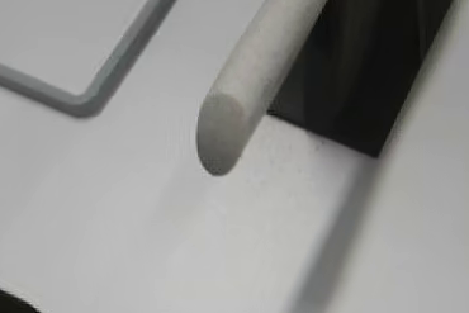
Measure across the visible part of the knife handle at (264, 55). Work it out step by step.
Physical span ≈ 2.1 cm
Edges: (238, 41), (289, 70)
Span in pixels = √((289 − 238)² + (70 − 41)²) = 59 px
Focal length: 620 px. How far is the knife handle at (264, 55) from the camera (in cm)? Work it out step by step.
Distance = focal length × physical span / span in pixels = 620 × 2.1 / 59 = 22.1 cm
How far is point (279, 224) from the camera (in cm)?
35.7
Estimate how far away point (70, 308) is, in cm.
33.4
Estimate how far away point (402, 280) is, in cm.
34.6
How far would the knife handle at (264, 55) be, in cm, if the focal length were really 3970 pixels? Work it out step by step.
Distance = focal length × physical span / span in pixels = 3970 × 2.1 / 59 = 141.3 cm
